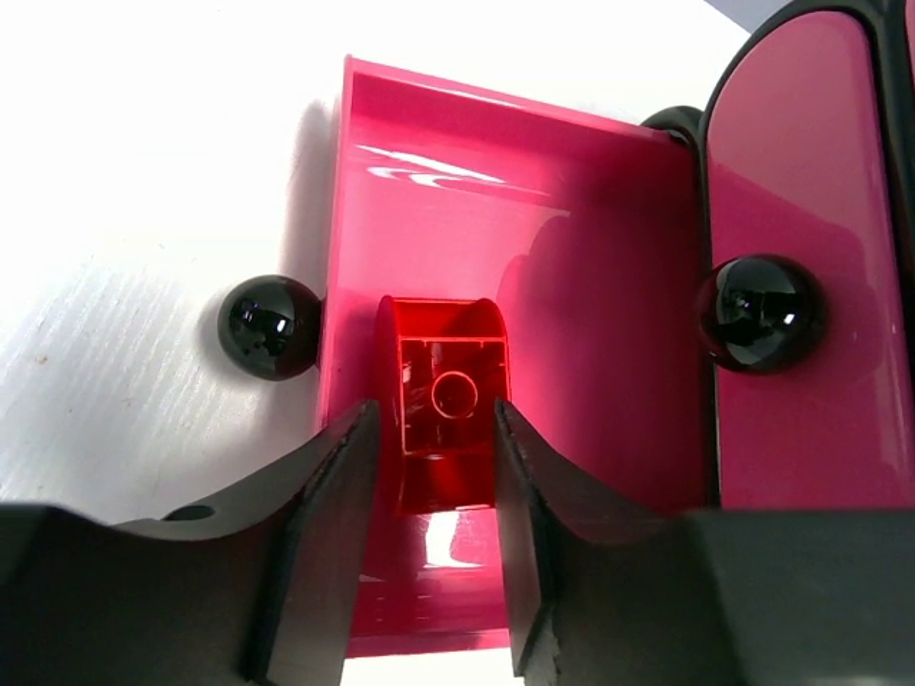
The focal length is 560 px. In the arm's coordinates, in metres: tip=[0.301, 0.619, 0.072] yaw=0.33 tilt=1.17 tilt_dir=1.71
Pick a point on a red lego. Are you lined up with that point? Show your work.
Red lego: at (446, 389)
Spot straight below the gripper: (432, 414)
Offset right in the image ≈ 0.004 m
Offset up in the image ≈ 0.007 m
Image right, in the arm's axes = (cos(yaw), sin(yaw)) = (cos(0.33), sin(0.33)) = (0.946, 0.324)
Image up, in the arm's axes = (-sin(yaw), cos(yaw)) = (-0.324, 0.946)
Move = offset right × image right + offset up × image up = 0.004 × (0.946, 0.324) + 0.007 × (-0.324, 0.946) = (0.002, 0.008) m
Goal = tip + move = (0.301, 0.619) + (0.002, 0.008) = (0.303, 0.627) m
Distance to move = √(0.002² + 0.008²) = 0.008 m
Lined up (within 0.02 m)? 0.008 < 0.02, so yes
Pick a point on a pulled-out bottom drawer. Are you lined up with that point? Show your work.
Pulled-out bottom drawer: at (601, 272)
Spot straight below the gripper: (432, 414)
Offset right in the image ≈ 0.082 m
Offset up in the image ≈ 0.066 m
Image right, in the arm's axes = (cos(yaw), sin(yaw)) = (cos(0.33), sin(0.33)) = (0.946, 0.324)
Image up, in the arm's axes = (-sin(yaw), cos(yaw)) = (-0.324, 0.946)
Move = offset right × image right + offset up × image up = 0.082 × (0.946, 0.324) + 0.066 × (-0.324, 0.946) = (0.056, 0.089) m
Goal = tip + move = (0.301, 0.619) + (0.056, 0.089) = (0.357, 0.708) m
Distance to move = √(0.056² + 0.089²) = 0.105 m
Lined up (within 0.02 m)? 0.105 ≥ 0.02, so no
